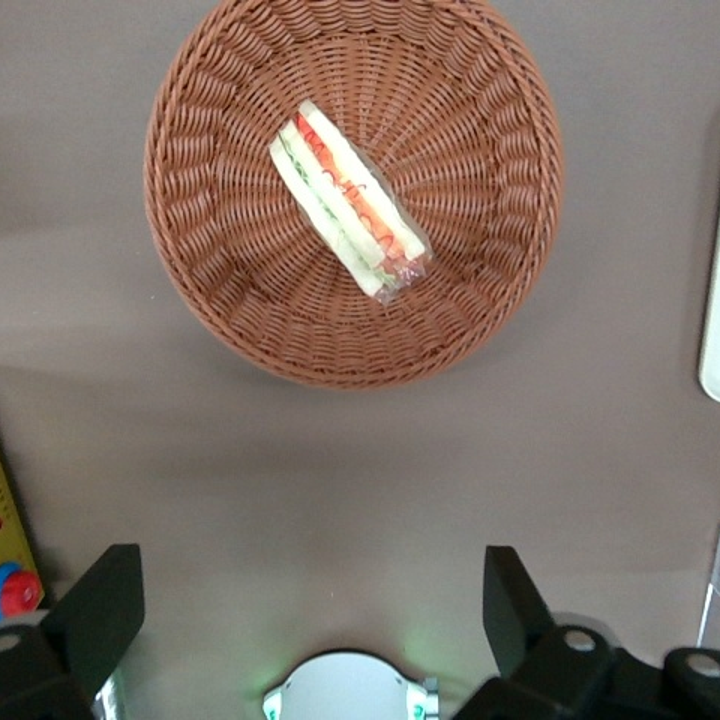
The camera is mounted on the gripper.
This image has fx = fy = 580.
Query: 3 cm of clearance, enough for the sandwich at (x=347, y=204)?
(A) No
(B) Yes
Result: (A) No
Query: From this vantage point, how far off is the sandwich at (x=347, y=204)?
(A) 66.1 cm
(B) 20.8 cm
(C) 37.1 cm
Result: (C) 37.1 cm
